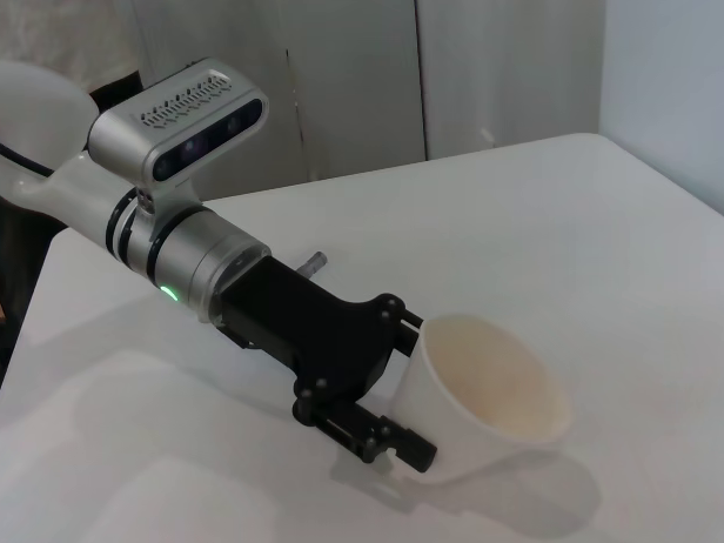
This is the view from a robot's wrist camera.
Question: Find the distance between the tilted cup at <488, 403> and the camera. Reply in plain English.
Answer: 0.407m, roughly.

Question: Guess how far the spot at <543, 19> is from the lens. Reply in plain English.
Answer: Roughly 1.168m.

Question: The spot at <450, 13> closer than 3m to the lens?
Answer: Yes

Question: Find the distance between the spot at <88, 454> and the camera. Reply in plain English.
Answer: 0.459m.

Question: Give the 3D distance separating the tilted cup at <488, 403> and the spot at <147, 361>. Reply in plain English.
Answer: The distance is about 0.266m.

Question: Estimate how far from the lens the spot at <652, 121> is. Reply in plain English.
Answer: That's 0.724m.

